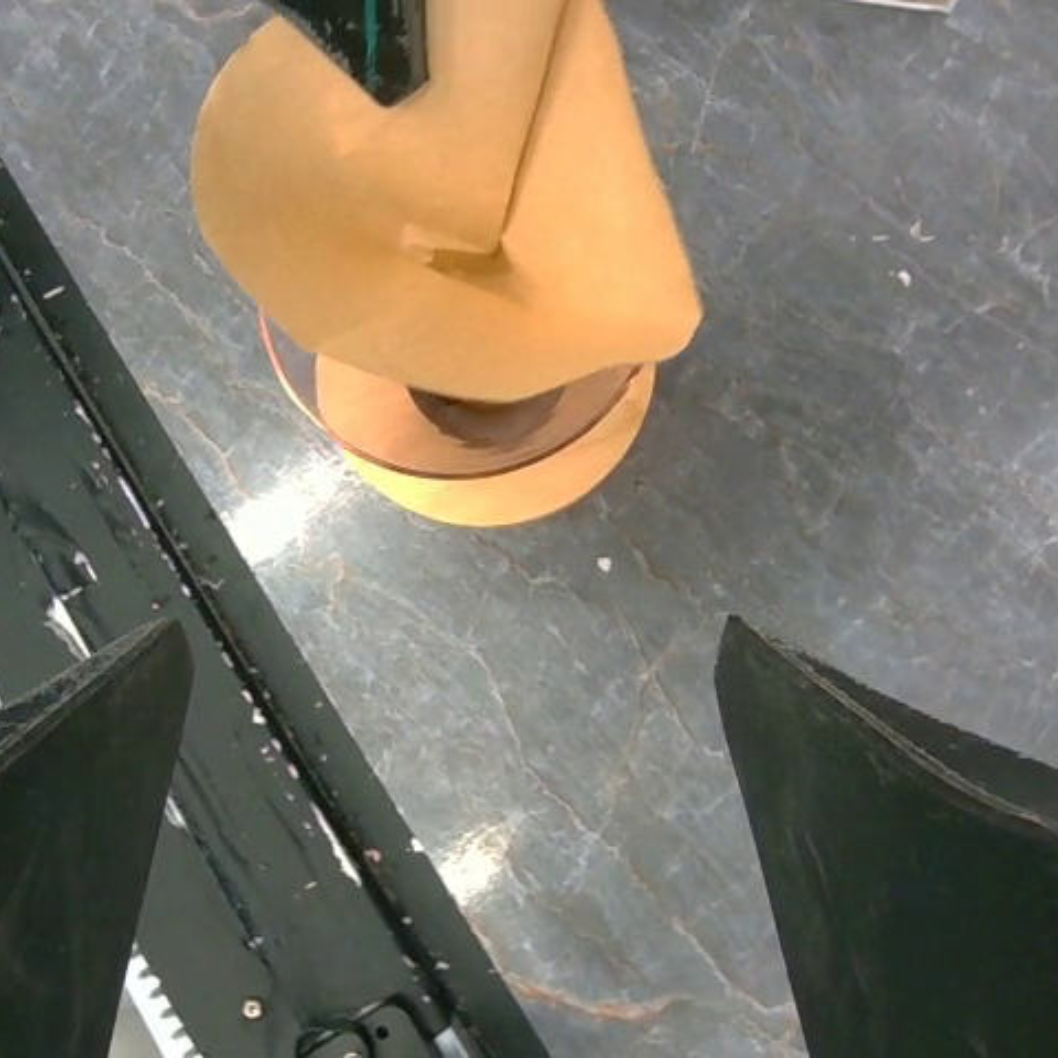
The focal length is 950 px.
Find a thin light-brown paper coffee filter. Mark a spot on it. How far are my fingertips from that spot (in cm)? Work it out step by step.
Where the fingertips would meet: pixel (450, 643), depth ≈ 14.9 cm
Thin light-brown paper coffee filter: pixel (444, 232), depth ≈ 24.2 cm
Forward = object depth - fingertip depth = 24.2 - 14.9 = 9.3 cm
Right of the fingertips ≈ -0.3 cm
Down from the fingertips ≈ -9.4 cm
Distance = √(forward² + right² + down²) = √(9.3² + (-0.3)² + (-9.4)²) = 13.2 cm
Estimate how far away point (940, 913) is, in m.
0.081
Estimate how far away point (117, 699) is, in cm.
11.9
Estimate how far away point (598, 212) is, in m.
0.206
